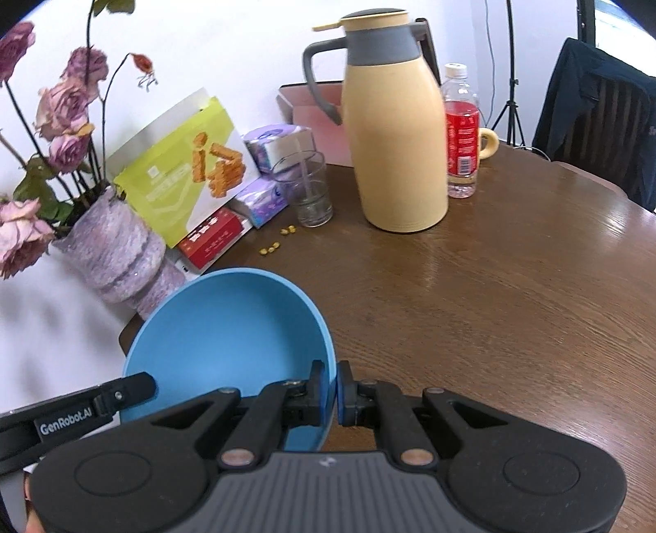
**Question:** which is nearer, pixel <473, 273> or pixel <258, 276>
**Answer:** Pixel <258, 276>.

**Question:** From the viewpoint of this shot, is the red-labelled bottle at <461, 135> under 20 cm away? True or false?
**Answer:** False.

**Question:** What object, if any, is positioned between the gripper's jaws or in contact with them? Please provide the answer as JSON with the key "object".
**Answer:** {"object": "bowl"}

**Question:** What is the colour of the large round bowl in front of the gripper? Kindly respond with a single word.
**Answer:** Blue

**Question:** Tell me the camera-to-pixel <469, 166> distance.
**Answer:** Approx. 42.1 cm.

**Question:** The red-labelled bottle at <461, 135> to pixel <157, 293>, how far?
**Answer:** Approx. 51.4 cm.

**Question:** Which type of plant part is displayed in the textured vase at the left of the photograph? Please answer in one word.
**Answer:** Flowers

